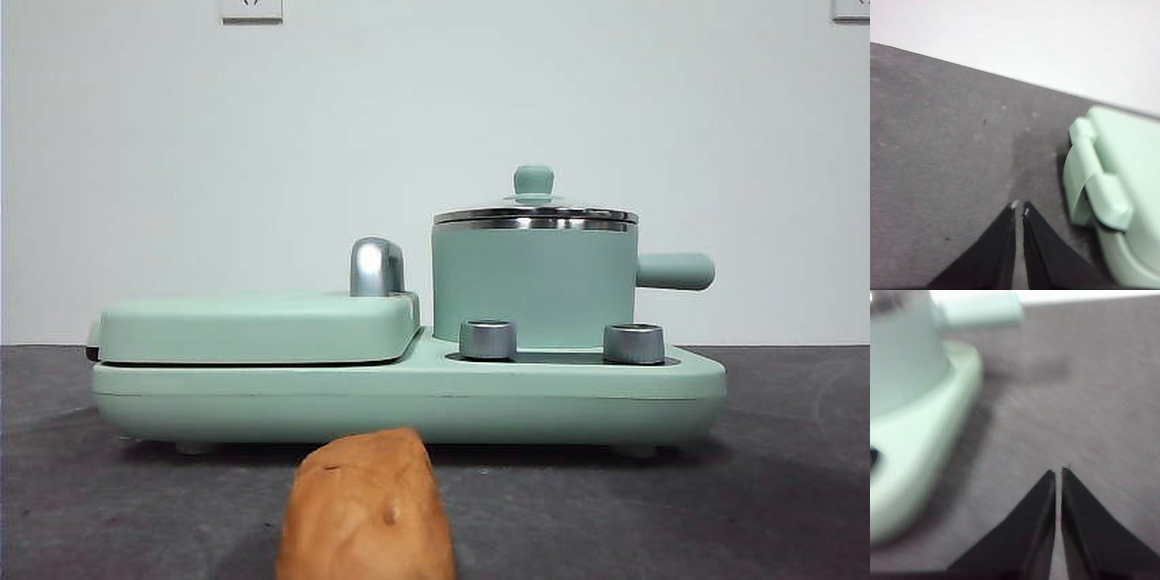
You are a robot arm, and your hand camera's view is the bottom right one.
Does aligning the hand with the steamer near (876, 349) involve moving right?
No
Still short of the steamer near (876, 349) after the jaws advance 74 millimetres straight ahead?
Yes
